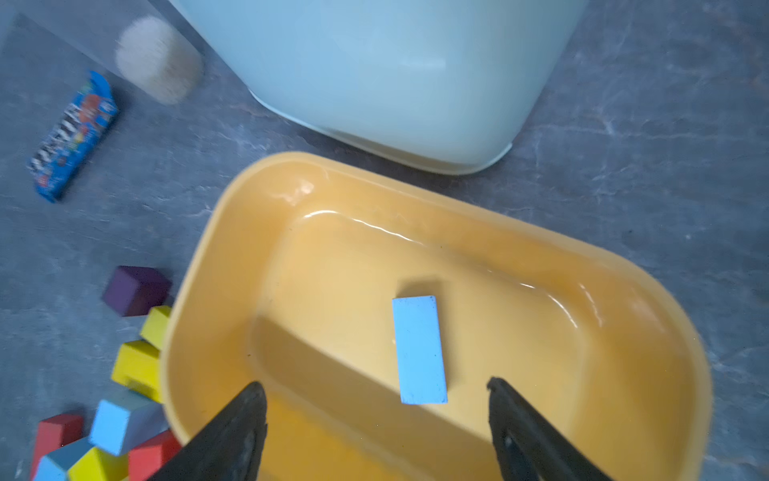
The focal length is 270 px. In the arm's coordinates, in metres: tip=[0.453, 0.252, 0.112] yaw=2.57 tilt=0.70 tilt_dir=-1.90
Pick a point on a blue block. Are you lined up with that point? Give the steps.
Blue block: at (415, 311)
Where the gripper would land if lowered vertically: (402, 351)
Offset right in the image ≈ 0.009 m
Offset up in the image ≈ 0.023 m
Image right, in the arm's axes = (cos(yaw), sin(yaw)) = (cos(2.57), sin(2.57)) = (-0.841, 0.541)
Image up, in the arm's axes = (-sin(yaw), cos(yaw)) = (-0.541, -0.841)
Move = offset right × image right + offset up × image up = 0.009 × (-0.841, 0.541) + 0.023 × (-0.541, -0.841) = (-0.020, -0.014) m
Goal = tip + move = (0.453, 0.252) + (-0.020, -0.014) = (0.433, 0.238) m
Distance to move = √((-0.020)² + (-0.014)²) = 0.024 m
Lined up (within 0.02 m)? 0.024 ≥ 0.02, so no
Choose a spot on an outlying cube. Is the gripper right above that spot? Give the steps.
Outlying cube: at (137, 289)
Where the gripper would land if lowered vertically: (402, 351)
Offset right in the image ≈ -0.210 m
Offset up in the image ≈ 0.037 m
Image right, in the arm's axes = (cos(yaw), sin(yaw)) = (cos(2.57), sin(2.57)) = (-0.841, 0.541)
Image up, in the arm's axes = (-sin(yaw), cos(yaw)) = (-0.541, -0.841)
Move = offset right × image right + offset up × image up = -0.210 × (-0.841, 0.541) + 0.037 × (-0.541, -0.841) = (0.157, -0.145) m
Goal = tip + move = (0.453, 0.252) + (0.157, -0.145) = (0.610, 0.107) m
Distance to move = √(0.157² + (-0.145)²) = 0.214 m
Lined up (within 0.02 m)? 0.214 ≥ 0.02, so no
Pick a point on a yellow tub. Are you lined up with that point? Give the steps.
Yellow tub: at (324, 239)
Where the gripper would land if lowered vertically: (402, 351)
Offset right in the image ≈ -0.061 m
Offset up in the image ≈ 0.073 m
Image right, in the arm's axes = (cos(yaw), sin(yaw)) = (cos(2.57), sin(2.57)) = (-0.841, 0.541)
Image up, in the arm's axes = (-sin(yaw), cos(yaw)) = (-0.541, -0.841)
Move = offset right × image right + offset up × image up = -0.061 × (-0.841, 0.541) + 0.073 × (-0.541, -0.841) = (0.012, -0.094) m
Goal = tip + move = (0.453, 0.252) + (0.012, -0.094) = (0.465, 0.158) m
Distance to move = √(0.012² + (-0.094)²) = 0.095 m
Lined up (within 0.02 m)? 0.095 ≥ 0.02, so no
